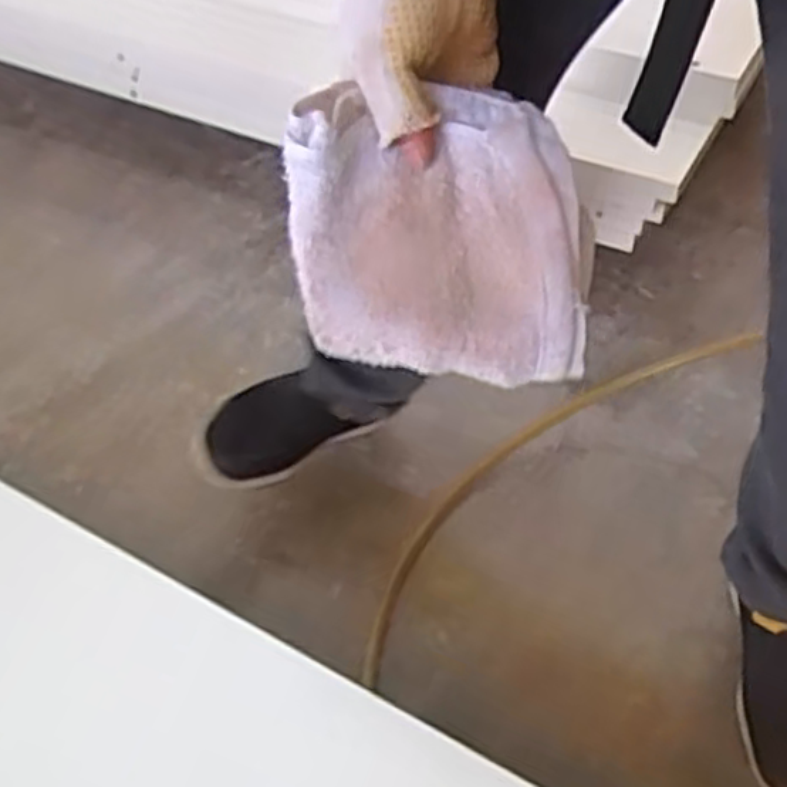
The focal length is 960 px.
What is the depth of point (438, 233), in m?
0.497
